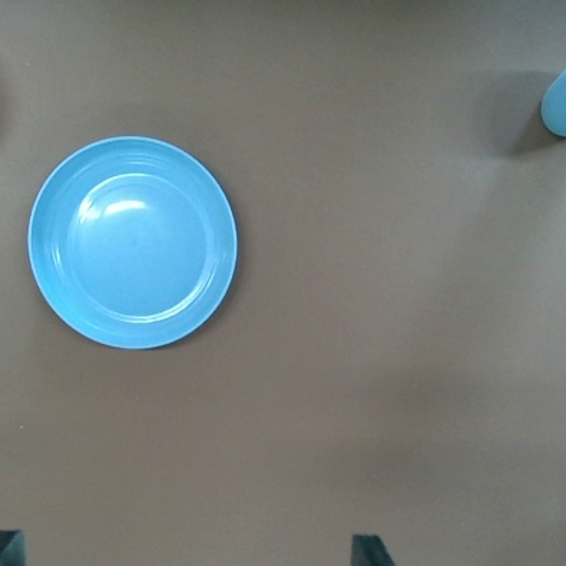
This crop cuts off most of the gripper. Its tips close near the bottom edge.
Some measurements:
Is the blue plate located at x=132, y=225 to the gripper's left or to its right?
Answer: From what I can see, left.
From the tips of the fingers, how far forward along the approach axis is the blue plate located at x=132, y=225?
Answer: Estimated 401 mm.
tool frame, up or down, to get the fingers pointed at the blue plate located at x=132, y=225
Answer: Shift up.
